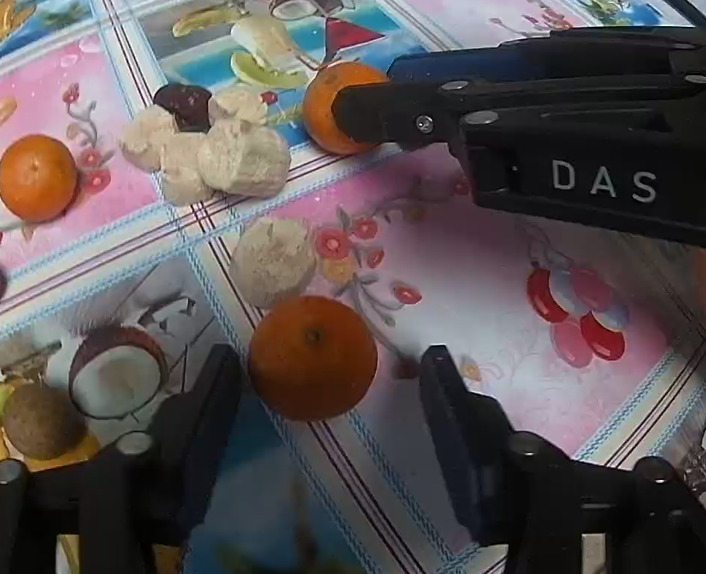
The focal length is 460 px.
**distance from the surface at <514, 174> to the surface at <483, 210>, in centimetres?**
9

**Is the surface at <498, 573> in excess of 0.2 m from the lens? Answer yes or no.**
no

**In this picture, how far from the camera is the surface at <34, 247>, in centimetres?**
14

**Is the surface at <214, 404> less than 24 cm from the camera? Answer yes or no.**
yes

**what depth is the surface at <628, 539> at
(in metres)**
0.06

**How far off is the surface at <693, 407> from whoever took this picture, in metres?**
0.14

